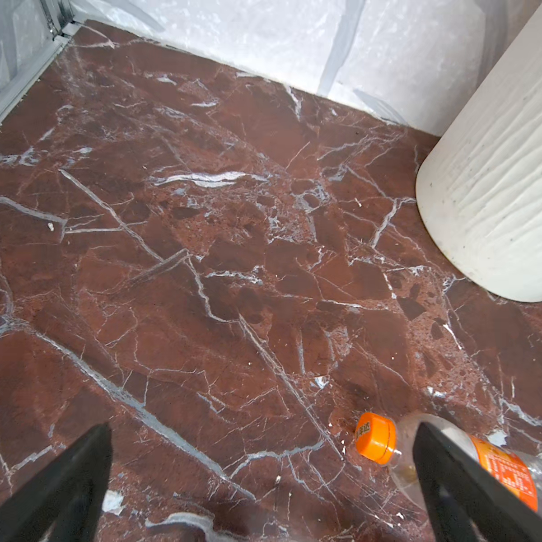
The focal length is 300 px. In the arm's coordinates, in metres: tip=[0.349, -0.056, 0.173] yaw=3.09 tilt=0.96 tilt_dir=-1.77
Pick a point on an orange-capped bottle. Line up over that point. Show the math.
Orange-capped bottle: pixel (526, 475)
Where the gripper would land: (217, 442)
Offset right in the image ≈ 0.213 m
Offset up in the image ≈ -0.022 m
Image right, in the arm's axes = (cos(yaw), sin(yaw)) = (cos(3.09), sin(3.09)) = (-0.999, 0.052)
Image up, in the arm's axes = (-sin(yaw), cos(yaw)) = (-0.052, -0.999)
Move = offset right × image right + offset up × image up = 0.213 × (-0.999, 0.052) + (-0.022) × (-0.052, -0.999) = (-0.212, 0.033) m
Goal = tip + move = (0.349, -0.056) + (-0.212, 0.033) = (0.137, -0.023) m
Distance to move = √((-0.212)² + 0.033²) = 0.215 m
Already lined up (within 0.02 m)? 0.215 ≥ 0.02, so no
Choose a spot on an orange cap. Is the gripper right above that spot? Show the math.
Orange cap: pixel (376, 427)
Where the gripper would land: (217, 442)
Offset right in the image ≈ 0.113 m
Offset up in the image ≈ 0.008 m
Image right, in the arm's axes = (cos(yaw), sin(yaw)) = (cos(3.09), sin(3.09)) = (-0.999, 0.052)
Image up, in the arm's axes = (-sin(yaw), cos(yaw)) = (-0.052, -0.999)
Move = offset right × image right + offset up × image up = 0.113 × (-0.999, 0.052) + 0.008 × (-0.052, -0.999) = (-0.113, -0.002) m
Goal = tip + move = (0.349, -0.056) + (-0.113, -0.002) = (0.236, -0.058) m
Distance to move = √((-0.113)² + (-0.002)²) = 0.113 m
Lined up (within 0.02 m)? 0.113 ≥ 0.02, so no
